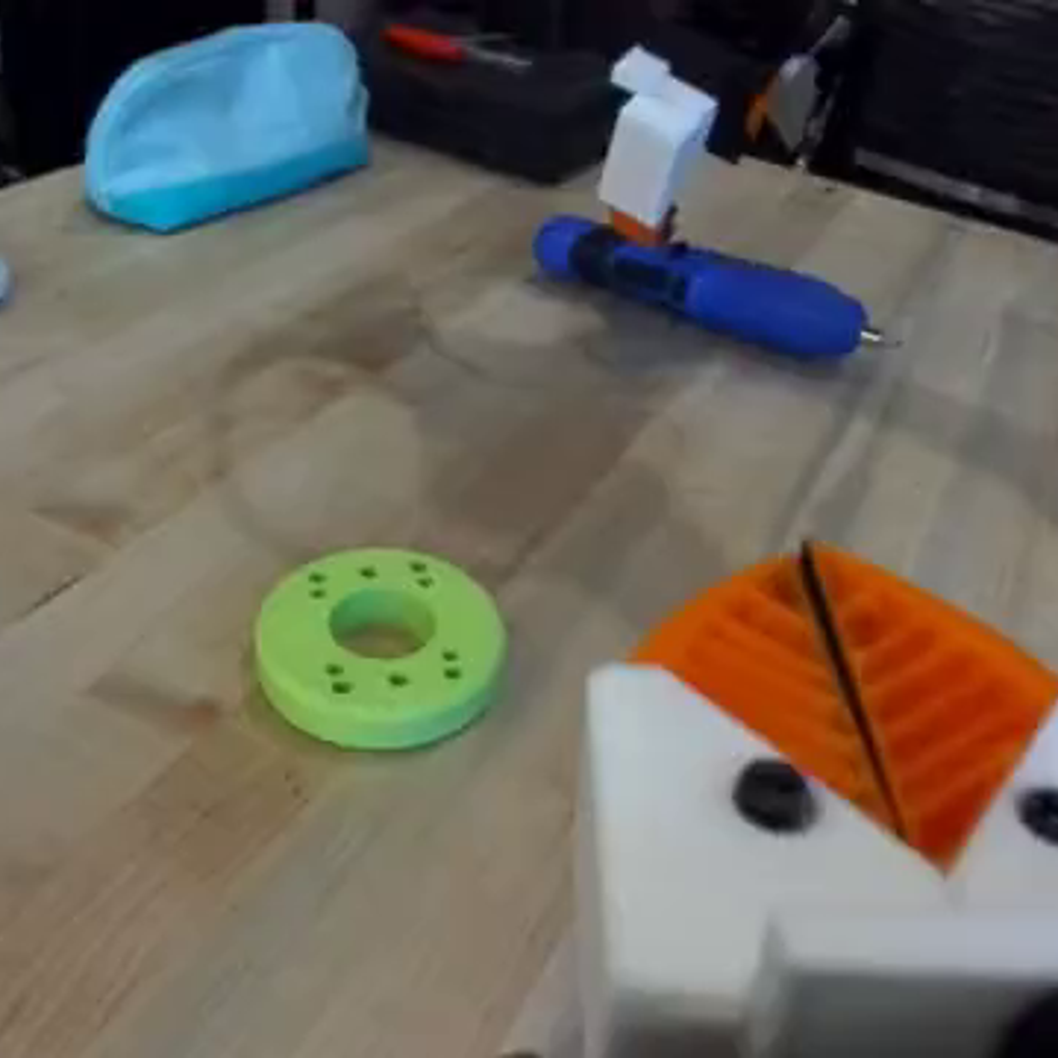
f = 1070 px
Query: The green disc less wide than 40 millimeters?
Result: no
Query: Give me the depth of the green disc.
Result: 406 millimeters
